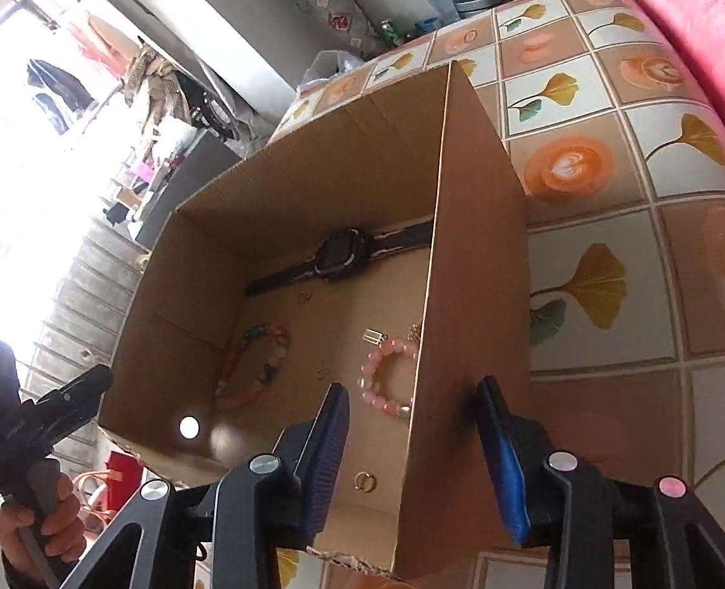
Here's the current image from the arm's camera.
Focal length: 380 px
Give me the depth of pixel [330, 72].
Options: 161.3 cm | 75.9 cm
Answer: 161.3 cm
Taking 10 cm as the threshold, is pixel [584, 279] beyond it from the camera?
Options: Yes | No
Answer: Yes
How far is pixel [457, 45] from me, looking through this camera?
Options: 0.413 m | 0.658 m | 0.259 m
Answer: 0.413 m
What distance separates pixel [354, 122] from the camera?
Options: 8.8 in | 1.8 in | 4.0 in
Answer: 8.8 in
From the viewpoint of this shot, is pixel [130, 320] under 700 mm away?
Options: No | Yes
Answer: Yes
